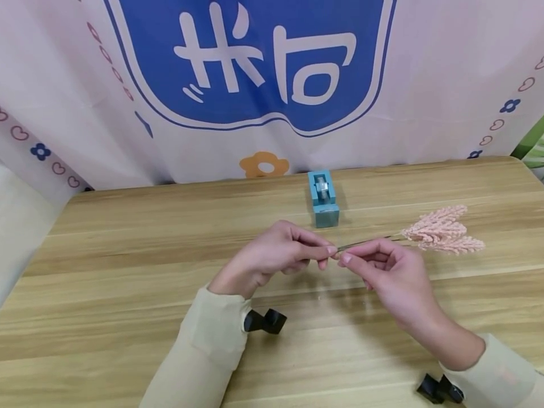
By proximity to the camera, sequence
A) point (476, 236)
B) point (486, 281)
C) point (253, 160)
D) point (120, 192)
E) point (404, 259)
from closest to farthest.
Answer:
point (404, 259), point (486, 281), point (476, 236), point (253, 160), point (120, 192)

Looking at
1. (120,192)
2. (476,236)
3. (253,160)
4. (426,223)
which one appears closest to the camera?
(426,223)

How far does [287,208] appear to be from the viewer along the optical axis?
1.797ft

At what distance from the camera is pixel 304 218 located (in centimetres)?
52.3

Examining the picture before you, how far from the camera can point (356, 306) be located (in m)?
0.41

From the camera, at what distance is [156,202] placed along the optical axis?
24.10 inches

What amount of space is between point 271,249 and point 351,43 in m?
0.34

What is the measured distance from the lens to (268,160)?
579 mm

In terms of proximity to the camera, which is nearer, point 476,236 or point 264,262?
point 264,262

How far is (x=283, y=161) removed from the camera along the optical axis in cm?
58.5

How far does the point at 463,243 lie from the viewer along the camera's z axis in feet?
1.11

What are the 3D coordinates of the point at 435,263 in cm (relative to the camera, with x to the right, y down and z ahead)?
(27.2, 11.1, 42.1)

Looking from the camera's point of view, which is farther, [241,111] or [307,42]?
[241,111]

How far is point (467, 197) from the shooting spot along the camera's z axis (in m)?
0.51

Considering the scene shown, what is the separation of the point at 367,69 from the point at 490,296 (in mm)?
442

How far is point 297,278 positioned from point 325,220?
11.8cm

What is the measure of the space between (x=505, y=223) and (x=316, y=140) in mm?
400

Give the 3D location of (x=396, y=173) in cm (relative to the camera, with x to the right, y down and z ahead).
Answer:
(28.0, -7.7, 58.1)

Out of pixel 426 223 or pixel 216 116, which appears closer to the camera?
pixel 426 223

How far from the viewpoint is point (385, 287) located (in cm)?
28.7

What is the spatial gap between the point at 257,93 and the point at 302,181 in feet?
0.72

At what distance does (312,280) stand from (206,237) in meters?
0.22

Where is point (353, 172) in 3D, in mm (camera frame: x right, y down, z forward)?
(184, -79, 595)
